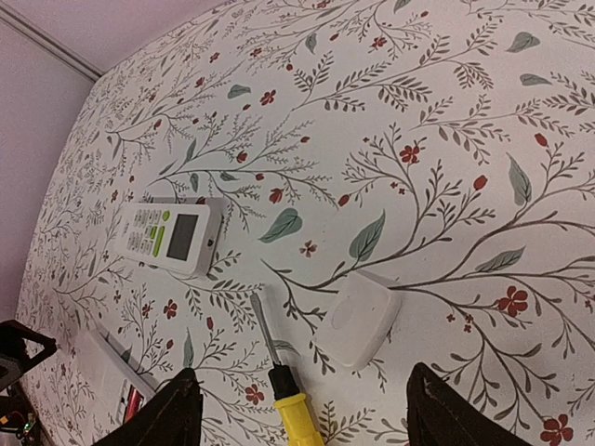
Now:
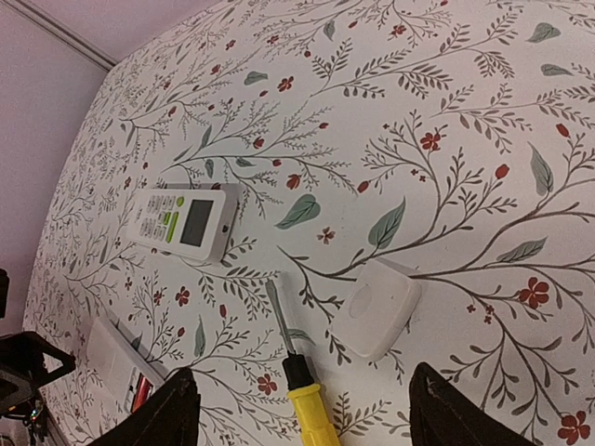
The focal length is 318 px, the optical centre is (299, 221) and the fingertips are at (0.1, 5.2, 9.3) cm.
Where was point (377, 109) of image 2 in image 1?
[358, 122]
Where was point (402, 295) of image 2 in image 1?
[382, 306]
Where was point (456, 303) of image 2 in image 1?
[435, 313]
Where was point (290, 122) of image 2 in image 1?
[272, 136]
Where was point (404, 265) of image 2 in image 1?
[385, 276]
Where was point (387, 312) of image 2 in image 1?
[368, 323]
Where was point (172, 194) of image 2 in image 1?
[158, 208]
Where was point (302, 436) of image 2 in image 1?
[290, 444]
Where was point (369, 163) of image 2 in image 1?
[349, 176]
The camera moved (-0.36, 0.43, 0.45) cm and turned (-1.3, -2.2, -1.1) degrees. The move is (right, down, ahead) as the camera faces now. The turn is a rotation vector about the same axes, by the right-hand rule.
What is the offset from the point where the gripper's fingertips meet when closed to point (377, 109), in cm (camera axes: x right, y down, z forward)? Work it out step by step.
Match in image 1: (358, 122)
Lens distortion: small
Corrected for the turn = (358, 122) rotated by (1.3, 2.2, 1.1) degrees = (373, 114)
Shift in y = 114 − 109 = 5 px, too small to triangulate
Estimated depth ≈ 20.4 cm
Right of the camera ≈ 5.4 cm
Down from the camera ≈ -7.7 cm
From the fingertips = (right, down, depth) − fingertips = (5.4, -7.7, 20.4) − (0.1, 5.2, 9.3) = (5.3, -12.9, 11.1) cm
Between the fingers? no
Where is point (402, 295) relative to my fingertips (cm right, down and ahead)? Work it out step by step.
Match in image 1: (382, 306)
Lens distortion: small
Corrected for the turn = (382, 306) rotated by (1.3, 2.2, 1.1) degrees = (393, 301)
Shift in x = 393 − 402 = -9 px, too small to triangulate
Estimated depth ≈ 15.3 cm
Right of the camera ≈ 5.2 cm
Down from the camera ≈ 3.8 cm
From the fingertips = (right, down, depth) − fingertips = (5.2, 3.8, 15.3) − (0.1, 5.2, 9.3) = (5.1, -1.4, 6.0) cm
Between the fingers? no
